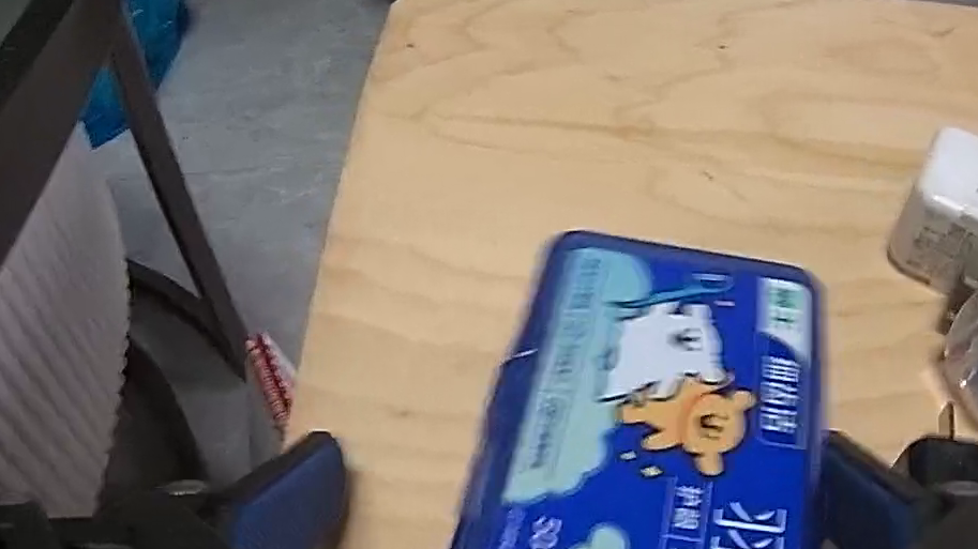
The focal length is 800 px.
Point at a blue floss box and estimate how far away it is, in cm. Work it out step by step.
Pixel: (643, 492)
Edge pixels: (482, 441), (820, 464)
Span in pixels = sqrt((820 - 482)^2 + (464 - 441)^2) = 339 px
Physical span: about 5.7 cm
Distance = focal length * physical span / span in pixels = 800 * 5.7 / 339 = 13.5 cm
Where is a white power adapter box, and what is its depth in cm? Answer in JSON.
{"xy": [976, 222], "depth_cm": 18.2}
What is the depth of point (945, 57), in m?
0.290
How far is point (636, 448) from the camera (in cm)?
12.9
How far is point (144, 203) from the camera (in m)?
0.773
